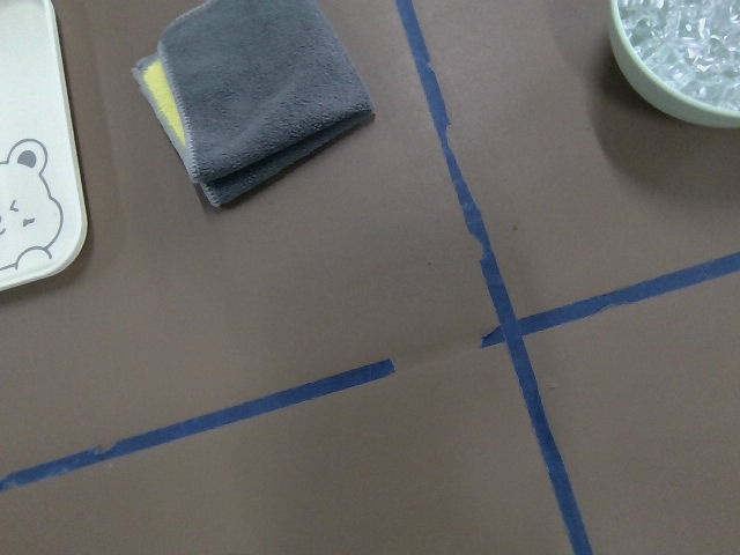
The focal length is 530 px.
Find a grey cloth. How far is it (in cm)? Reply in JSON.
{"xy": [266, 83], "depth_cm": 34.2}
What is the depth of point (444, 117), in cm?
33.6
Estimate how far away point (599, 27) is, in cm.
32.9
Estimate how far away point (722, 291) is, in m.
0.299
